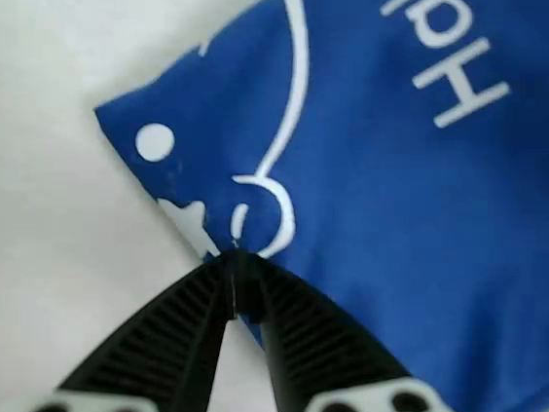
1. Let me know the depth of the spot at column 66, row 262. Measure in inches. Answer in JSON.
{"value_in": 6.4}
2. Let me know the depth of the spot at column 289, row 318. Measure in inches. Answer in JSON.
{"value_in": 4.0}
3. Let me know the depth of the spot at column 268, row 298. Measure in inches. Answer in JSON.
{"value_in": 4.3}
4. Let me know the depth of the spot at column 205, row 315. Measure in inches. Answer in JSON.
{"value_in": 4.0}
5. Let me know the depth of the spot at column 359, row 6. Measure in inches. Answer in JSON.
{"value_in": 4.9}
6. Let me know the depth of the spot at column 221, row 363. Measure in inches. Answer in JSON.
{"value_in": 7.2}
